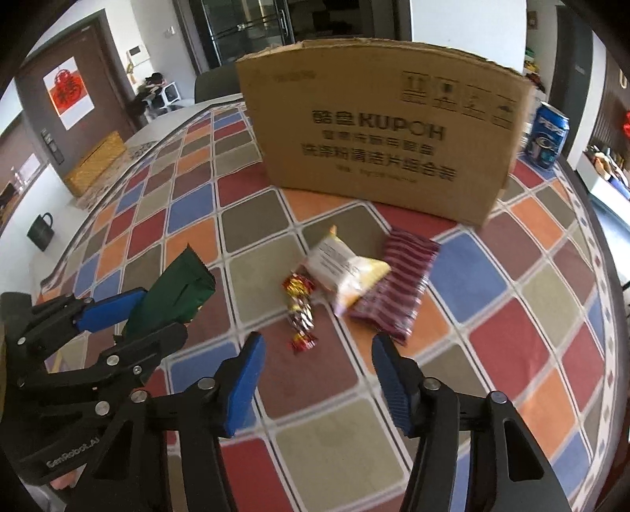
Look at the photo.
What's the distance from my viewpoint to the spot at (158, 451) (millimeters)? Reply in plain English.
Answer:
The distance from the camera to the spot at (158, 451) is 47 millimeters.
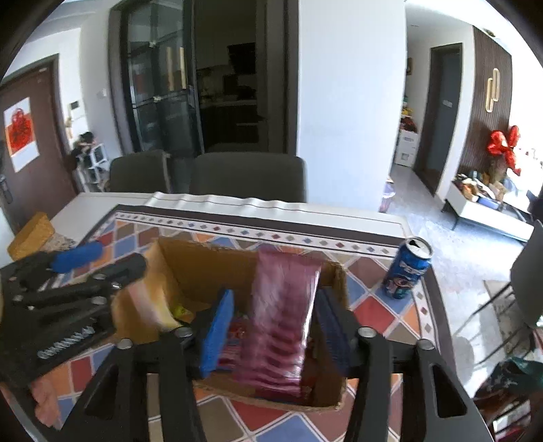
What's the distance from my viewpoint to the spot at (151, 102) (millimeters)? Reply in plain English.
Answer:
The distance from the camera to the spot at (151, 102) is 1310 millimeters.
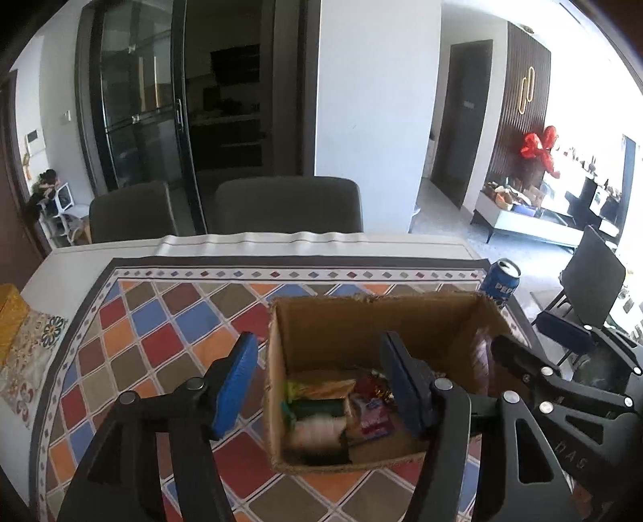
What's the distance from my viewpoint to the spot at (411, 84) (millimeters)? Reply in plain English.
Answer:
The distance from the camera to the spot at (411, 84) is 880 millimeters.
